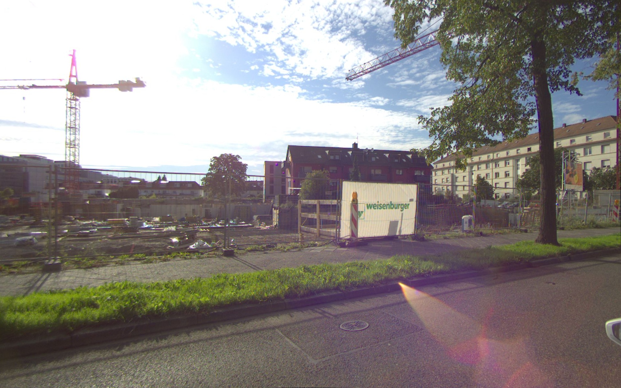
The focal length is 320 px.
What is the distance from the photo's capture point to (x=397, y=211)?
1108cm

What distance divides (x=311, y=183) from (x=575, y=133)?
63831mm

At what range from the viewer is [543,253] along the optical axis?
8751 millimetres

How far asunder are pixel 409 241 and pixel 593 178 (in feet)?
212

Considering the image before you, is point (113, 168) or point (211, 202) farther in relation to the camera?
point (211, 202)

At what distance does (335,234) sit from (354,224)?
0.88 m

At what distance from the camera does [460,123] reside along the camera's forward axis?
385 inches

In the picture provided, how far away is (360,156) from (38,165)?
68237 millimetres

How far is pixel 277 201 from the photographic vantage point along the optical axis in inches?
2210

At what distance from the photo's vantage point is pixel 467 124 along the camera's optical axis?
36.7 ft

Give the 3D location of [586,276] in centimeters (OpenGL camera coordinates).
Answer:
(587, -165, -682)

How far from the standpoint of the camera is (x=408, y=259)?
23.5 feet

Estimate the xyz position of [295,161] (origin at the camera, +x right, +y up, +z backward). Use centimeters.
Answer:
(-380, 712, -6850)

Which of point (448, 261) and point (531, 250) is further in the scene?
point (531, 250)

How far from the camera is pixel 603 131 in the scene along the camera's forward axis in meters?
66.0

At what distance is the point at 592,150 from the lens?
222 feet

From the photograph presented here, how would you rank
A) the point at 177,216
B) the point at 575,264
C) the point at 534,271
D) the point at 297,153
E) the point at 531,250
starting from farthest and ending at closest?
the point at 297,153, the point at 177,216, the point at 531,250, the point at 575,264, the point at 534,271

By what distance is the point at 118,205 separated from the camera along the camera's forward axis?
63471mm

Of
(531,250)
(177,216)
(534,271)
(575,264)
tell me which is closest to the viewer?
(534,271)

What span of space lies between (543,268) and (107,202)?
2681 inches

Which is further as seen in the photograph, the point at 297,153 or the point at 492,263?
the point at 297,153

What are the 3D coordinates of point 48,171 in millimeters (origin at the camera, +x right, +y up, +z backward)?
(-5305, 485, -6389)

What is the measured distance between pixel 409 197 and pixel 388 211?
1108 millimetres
